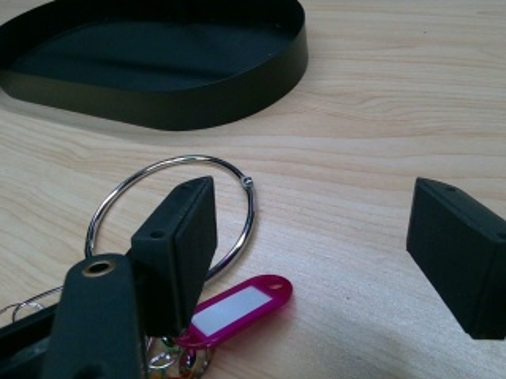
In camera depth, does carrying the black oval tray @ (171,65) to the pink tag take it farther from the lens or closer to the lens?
closer
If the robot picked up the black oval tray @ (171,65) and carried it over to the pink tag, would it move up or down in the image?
down
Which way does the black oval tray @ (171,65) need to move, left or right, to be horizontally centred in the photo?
right
